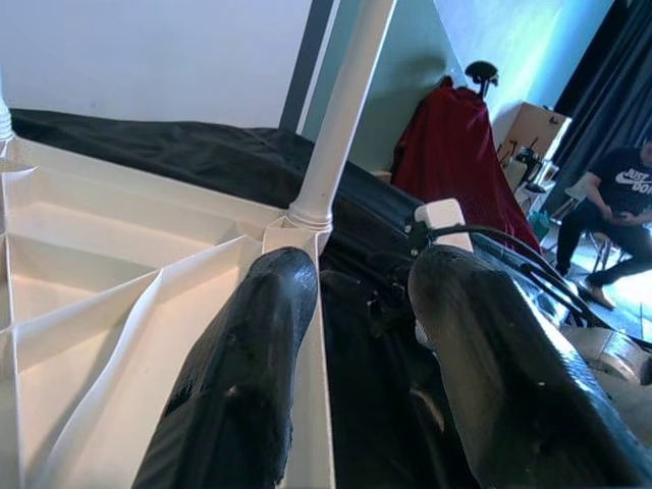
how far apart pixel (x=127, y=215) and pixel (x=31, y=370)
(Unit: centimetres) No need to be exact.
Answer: Pixel (x=127, y=215) and pixel (x=31, y=370) are 20 centimetres apart.
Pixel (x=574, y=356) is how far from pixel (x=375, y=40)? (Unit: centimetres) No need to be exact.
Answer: The distance separating pixel (x=375, y=40) and pixel (x=574, y=356) is roughly 41 centimetres.
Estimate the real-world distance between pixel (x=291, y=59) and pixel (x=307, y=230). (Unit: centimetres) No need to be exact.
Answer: The 3D distance between pixel (x=291, y=59) and pixel (x=307, y=230) comes to 57 centimetres.
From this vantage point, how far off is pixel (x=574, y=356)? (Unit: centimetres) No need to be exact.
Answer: Seen from the camera, pixel (x=574, y=356) lies at a depth of 6 centimetres.
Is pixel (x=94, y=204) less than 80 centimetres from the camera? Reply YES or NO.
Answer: YES
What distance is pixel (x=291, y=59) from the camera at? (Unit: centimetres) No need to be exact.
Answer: The estimated depth of pixel (x=291, y=59) from the camera is 87 centimetres.
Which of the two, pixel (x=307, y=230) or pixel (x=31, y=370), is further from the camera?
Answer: Of the pair pixel (x=307, y=230) and pixel (x=31, y=370), the one farther out is pixel (x=307, y=230).
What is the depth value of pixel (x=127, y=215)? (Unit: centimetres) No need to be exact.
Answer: Pixel (x=127, y=215) has a depth from the camera of 39 centimetres.
